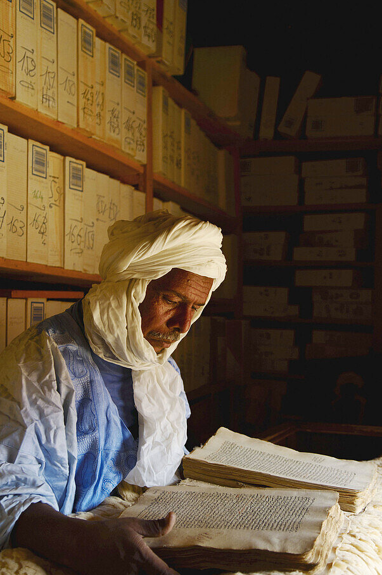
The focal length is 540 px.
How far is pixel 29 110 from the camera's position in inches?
52.2

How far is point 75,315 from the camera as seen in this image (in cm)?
107

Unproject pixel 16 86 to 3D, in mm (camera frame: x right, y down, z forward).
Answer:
(-412, -474, 1271)

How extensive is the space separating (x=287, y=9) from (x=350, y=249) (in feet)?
5.15

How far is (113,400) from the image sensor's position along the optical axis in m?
1.08

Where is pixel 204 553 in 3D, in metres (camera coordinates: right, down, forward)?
(0.02, 0.31, 0.62)

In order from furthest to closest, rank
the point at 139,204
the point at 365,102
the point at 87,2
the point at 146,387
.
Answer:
the point at 365,102, the point at 139,204, the point at 87,2, the point at 146,387

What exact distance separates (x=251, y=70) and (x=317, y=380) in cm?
199

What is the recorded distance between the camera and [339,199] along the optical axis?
3.09 metres

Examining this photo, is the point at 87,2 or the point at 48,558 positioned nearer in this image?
the point at 48,558

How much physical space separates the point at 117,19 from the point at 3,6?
1.81 ft

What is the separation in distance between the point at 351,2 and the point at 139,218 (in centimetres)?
285

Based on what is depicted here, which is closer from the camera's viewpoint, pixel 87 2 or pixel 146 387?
pixel 146 387

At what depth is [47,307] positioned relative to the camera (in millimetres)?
1525

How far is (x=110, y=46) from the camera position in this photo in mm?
1720

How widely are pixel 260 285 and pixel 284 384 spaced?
0.67 m

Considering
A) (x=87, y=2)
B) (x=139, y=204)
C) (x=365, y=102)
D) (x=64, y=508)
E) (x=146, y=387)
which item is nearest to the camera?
(x=64, y=508)

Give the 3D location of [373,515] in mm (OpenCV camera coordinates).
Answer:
(291, 363, 859)

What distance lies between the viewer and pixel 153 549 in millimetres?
638

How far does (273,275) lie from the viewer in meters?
3.40

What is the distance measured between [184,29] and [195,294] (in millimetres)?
1531

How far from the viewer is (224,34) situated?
135 inches

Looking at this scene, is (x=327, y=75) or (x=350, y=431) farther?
(x=327, y=75)
